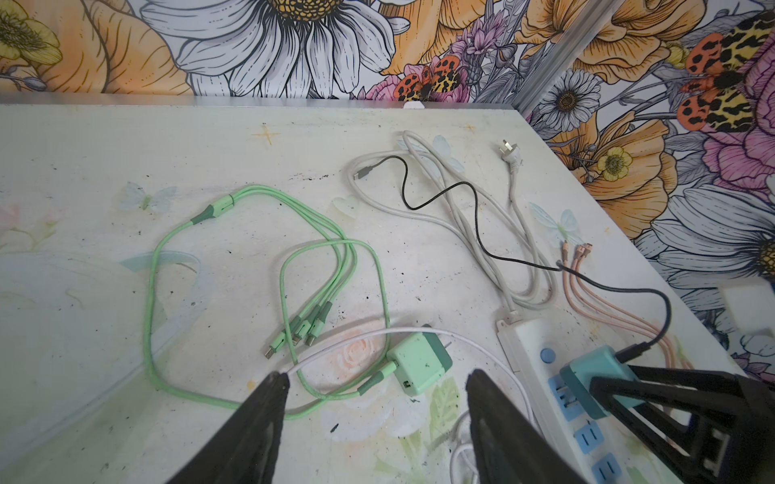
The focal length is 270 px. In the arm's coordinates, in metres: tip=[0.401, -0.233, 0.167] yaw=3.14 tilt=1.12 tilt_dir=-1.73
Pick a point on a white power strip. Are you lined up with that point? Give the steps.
White power strip: pixel (606, 454)
Where the gripper would land if lowered vertically: (314, 422)
Gap right in the picture ~ 0.260 m
Gap up in the picture ~ -0.022 m
Picture right, in the arm's axes = (cos(yaw), sin(yaw)) = (cos(3.14), sin(3.14)) = (-1.000, 0.002)
Picture up, in the arm's axes = (-sin(yaw), cos(yaw)) = (-0.002, -1.000)
Move = gap right * picture right + gap up * picture up = 0.260 * (-1.000, 0.002) + (-0.022) * (-0.002, -1.000) = (-0.260, 0.023) m
Target = tip + move = (0.401, -0.233) + (-0.260, 0.023) = (0.141, -0.210) m
Distance to move = sqrt((-0.260)**2 + 0.023**2) = 0.261 m
Lined up (within 0.02 m)? 0.261 >= 0.02, so no
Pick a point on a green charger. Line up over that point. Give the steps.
Green charger: pixel (418, 358)
Where the gripper would land if lowered vertically: (314, 422)
Gap right in the picture ~ 0.079 m
Gap up in the picture ~ 0.043 m
Picture right, in the arm's axes = (cos(yaw), sin(yaw)) = (cos(3.14), sin(3.14)) = (-1.000, 0.002)
Picture up, in the arm's axes = (-sin(yaw), cos(yaw)) = (-0.002, -1.000)
Move = gap right * picture right + gap up * picture up = 0.079 * (-1.000, 0.002) + 0.043 * (-0.002, -1.000) = (-0.079, -0.043) m
Target = tip + move = (0.401, -0.233) + (-0.079, -0.043) = (0.322, -0.276) m
Distance to move = sqrt((-0.079)**2 + (-0.043)**2) = 0.090 m
Lined up before moving (within 0.02 m)? 0.090 >= 0.02, so no
